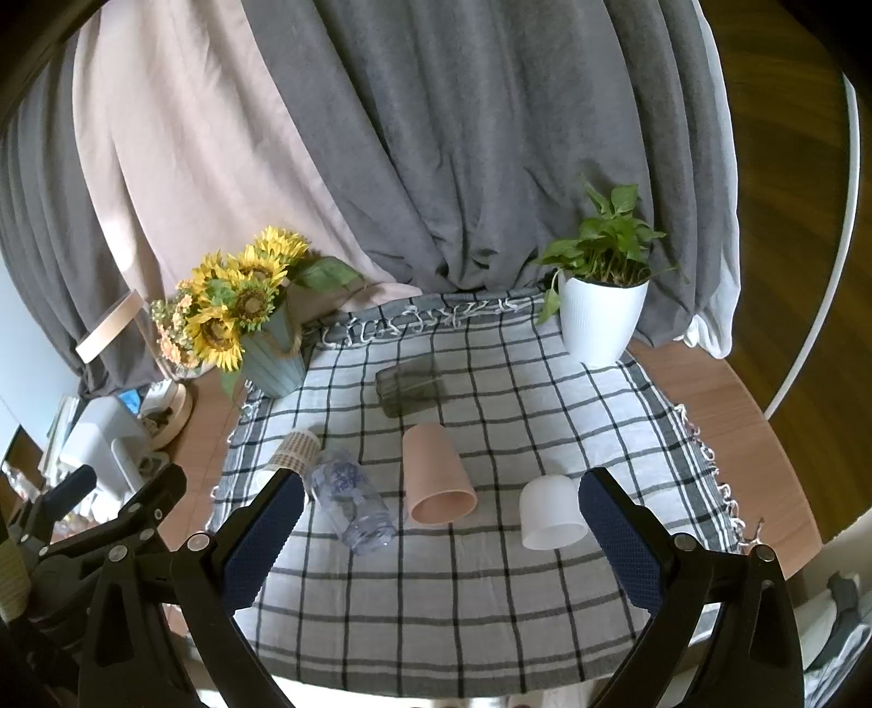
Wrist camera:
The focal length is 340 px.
need width of the pink cup at (436, 474)
A) 13.8 centimeters B) 6.9 centimeters C) 55.1 centimeters D) 27.5 centimeters
Answer:
B
How much distance separates the camera from the white potted plant at (599, 316)?
A) 25.3 centimeters B) 42.5 centimeters
Answer:
B
Along the viewing direction, how far away is the white cup at (551, 511)?
A) 13.9 centimeters B) 29.5 centimeters
Answer:
B
